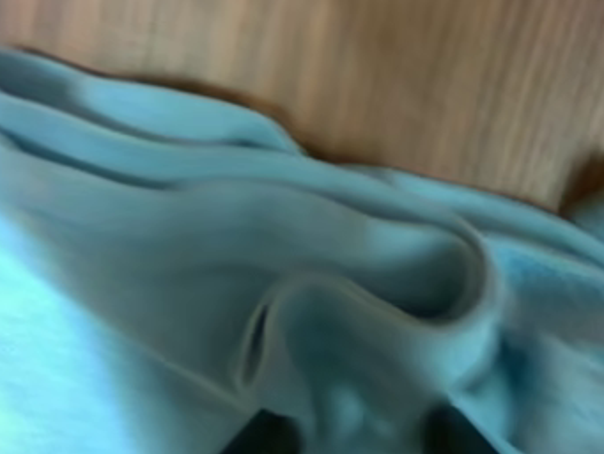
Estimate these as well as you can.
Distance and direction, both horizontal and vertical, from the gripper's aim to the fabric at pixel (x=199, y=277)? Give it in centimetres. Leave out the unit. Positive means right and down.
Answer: -2.7, -2.2
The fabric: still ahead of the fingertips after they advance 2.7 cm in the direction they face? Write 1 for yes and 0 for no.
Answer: 0
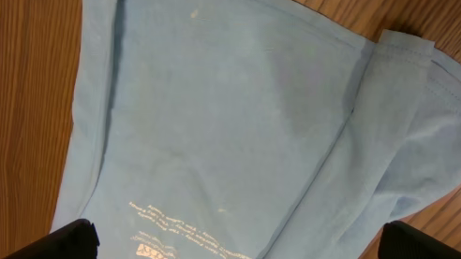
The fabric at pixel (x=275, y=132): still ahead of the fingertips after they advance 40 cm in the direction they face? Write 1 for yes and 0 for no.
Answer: 0
